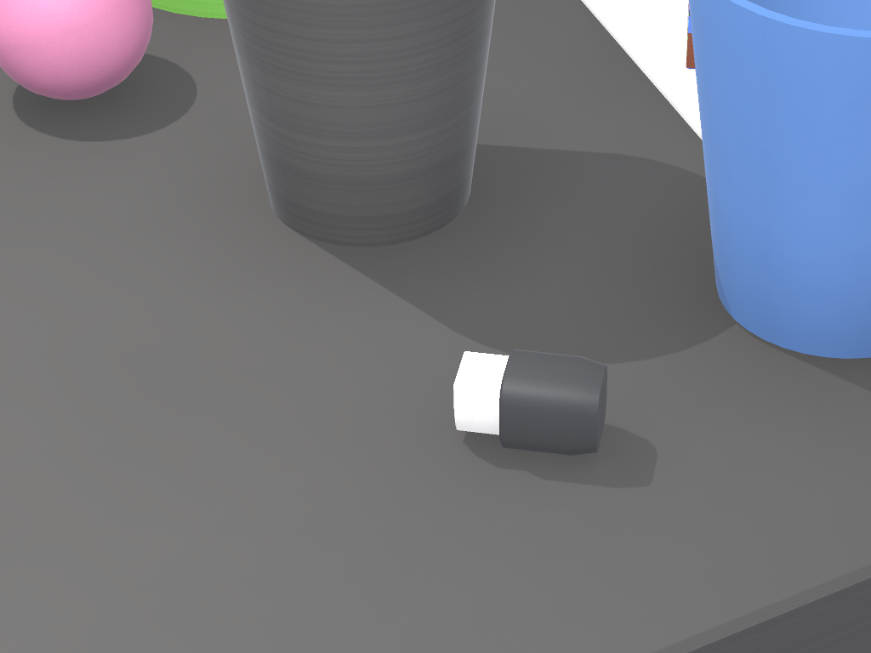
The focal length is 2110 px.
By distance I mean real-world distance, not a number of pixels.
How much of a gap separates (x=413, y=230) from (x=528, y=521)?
115 millimetres

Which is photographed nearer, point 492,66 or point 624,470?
point 624,470

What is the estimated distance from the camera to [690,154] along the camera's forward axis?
1.944 feet

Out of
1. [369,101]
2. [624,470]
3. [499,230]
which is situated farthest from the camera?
[499,230]

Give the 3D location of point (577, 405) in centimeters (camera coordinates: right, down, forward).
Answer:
(3.2, 1.8, 47.7)

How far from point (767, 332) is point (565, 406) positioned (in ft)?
0.225

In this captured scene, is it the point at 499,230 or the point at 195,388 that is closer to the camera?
the point at 195,388

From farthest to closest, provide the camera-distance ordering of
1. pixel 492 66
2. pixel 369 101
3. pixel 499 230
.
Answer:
pixel 492 66 → pixel 499 230 → pixel 369 101

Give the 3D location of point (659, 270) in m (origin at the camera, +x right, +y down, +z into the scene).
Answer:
(0.058, -0.014, 0.548)

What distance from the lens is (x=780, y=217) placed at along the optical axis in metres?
0.491

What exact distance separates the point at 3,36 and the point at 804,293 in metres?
0.242

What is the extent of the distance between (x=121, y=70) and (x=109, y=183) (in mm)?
40

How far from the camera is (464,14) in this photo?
52.2 centimetres

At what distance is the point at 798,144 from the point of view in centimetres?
47.3

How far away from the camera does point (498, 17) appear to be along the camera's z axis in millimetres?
659

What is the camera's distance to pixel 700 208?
1.872 feet

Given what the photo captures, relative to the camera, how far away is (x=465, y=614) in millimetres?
448

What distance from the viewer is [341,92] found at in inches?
20.63

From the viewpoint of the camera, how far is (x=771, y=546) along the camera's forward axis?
46.3 centimetres

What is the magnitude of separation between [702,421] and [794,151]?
68 mm

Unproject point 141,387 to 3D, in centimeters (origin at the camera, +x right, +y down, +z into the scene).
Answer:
(-7.1, 1.5, 51.3)

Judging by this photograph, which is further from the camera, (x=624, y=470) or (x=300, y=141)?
(x=300, y=141)

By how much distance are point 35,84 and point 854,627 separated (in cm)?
28.5
